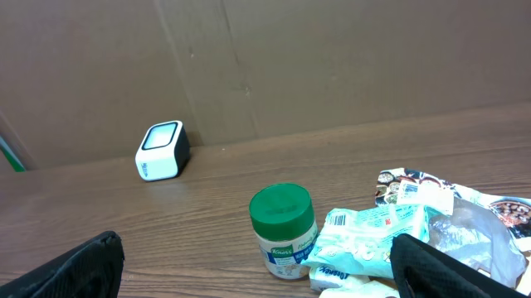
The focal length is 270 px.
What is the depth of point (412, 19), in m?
0.490
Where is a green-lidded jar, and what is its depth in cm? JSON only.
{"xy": [284, 230], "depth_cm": 25.3}
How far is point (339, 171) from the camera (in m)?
0.450
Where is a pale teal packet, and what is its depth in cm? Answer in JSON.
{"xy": [365, 241], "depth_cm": 24.0}
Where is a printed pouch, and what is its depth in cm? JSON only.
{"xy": [516, 212], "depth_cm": 25.7}
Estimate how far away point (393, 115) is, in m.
0.577
